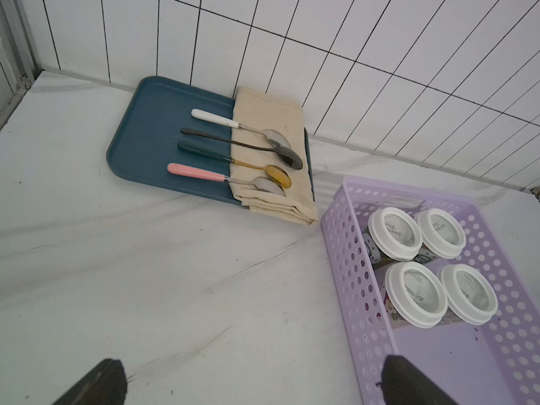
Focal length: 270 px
**I need the approach-axis distance from the fingertips to the yogurt cup located at (x=441, y=230). Reply in plain English.**
The yogurt cup located at (x=441, y=230) is 10.8 inches ahead.

**Need to know: does aligning with the yogurt cup located at (x=441, y=230) require a leftward move of the jaws? Return a boolean.**
false

**Give the lateral move that would center the gripper on the dark blue tray located at (x=143, y=146). Reply in plain English.**
I'd say 5.8 inches to the left.

**Going 8 inches along the direction the fingers point: short of the dark blue tray located at (x=143, y=146) still? Return a boolean.**
true

